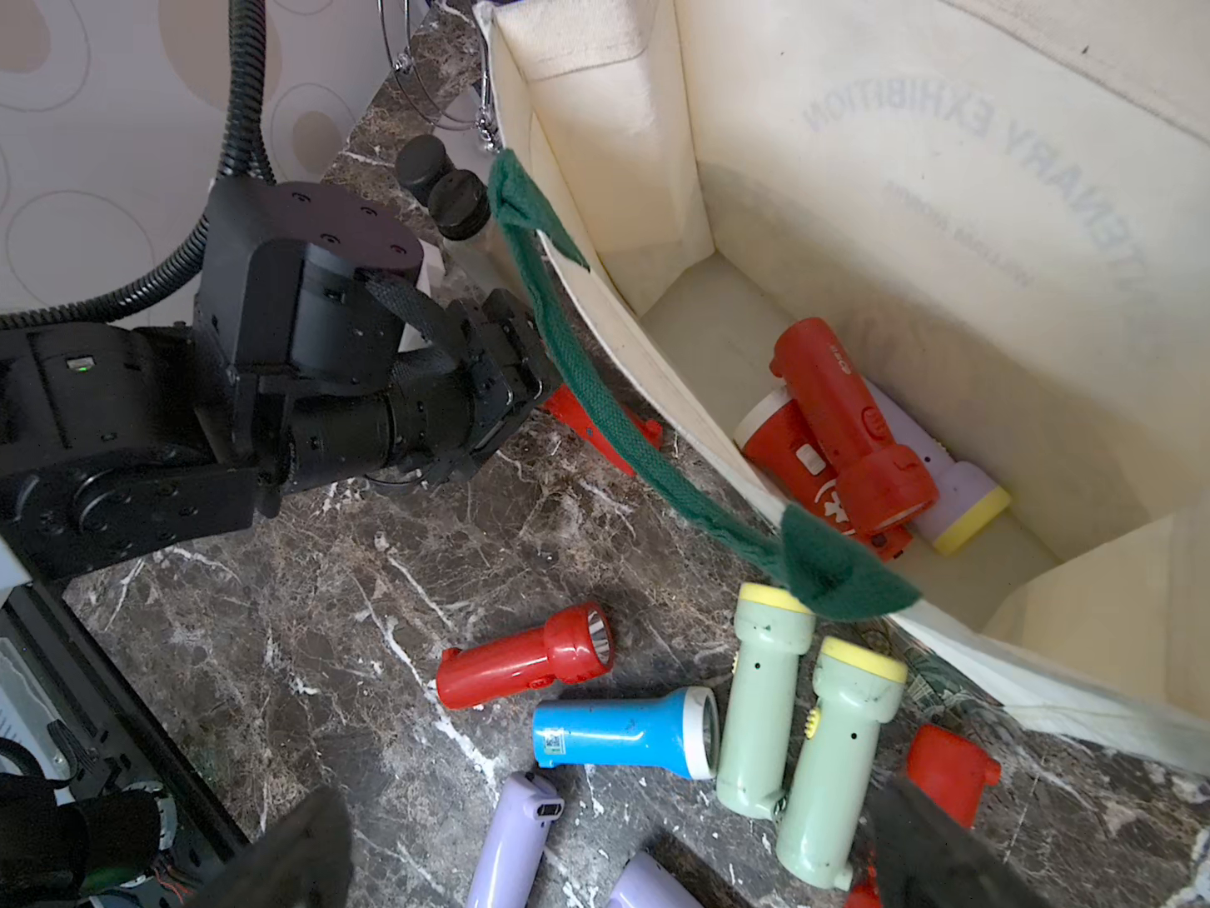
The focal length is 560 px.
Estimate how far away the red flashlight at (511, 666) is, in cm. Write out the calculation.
Actual span ≈ 12.5 cm
Opposite edges: (437, 691), (611, 633)
Span in pixels = sqrt((611 - 437)^2 + (691 - 633)^2) = 183 px
Distance = focal length * actual span / span in pixels = 560 * 12.5 / 183 = 38.3 cm
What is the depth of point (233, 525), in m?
0.224
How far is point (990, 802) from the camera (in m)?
0.308
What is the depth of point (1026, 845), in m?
0.299
